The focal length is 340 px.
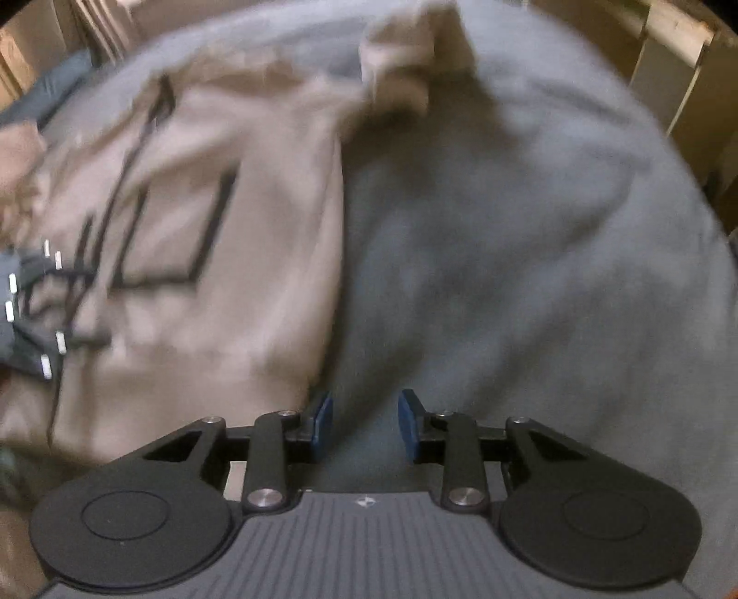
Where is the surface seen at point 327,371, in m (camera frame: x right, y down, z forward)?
(-0.023, 0.036, 0.209)

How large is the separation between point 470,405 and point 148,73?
0.910m

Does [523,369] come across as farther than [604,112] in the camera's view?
No

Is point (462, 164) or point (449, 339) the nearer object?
point (449, 339)

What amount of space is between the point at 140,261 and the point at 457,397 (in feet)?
0.948

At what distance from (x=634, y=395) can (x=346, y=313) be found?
21.2 centimetres

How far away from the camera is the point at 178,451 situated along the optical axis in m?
0.073

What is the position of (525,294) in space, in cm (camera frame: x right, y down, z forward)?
(11.0, -1.3, 21.8)

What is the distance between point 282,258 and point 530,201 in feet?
0.674

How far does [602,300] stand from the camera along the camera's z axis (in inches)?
8.26

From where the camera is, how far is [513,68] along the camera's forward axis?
1.206 ft

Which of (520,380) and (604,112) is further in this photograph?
(604,112)

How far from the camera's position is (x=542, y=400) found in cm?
18.8

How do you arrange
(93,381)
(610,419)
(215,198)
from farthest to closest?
(215,198) → (93,381) → (610,419)

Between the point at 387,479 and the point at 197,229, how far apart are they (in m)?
0.248

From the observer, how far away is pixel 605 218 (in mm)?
242

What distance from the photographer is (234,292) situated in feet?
0.760

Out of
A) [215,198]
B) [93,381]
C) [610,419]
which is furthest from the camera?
[215,198]

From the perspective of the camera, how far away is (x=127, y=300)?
0.249 m

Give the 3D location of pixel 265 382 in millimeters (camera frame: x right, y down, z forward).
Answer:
(-60, 42, 198)

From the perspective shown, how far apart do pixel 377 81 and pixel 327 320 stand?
228mm

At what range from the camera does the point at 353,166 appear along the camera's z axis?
282 mm

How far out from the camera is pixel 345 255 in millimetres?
242
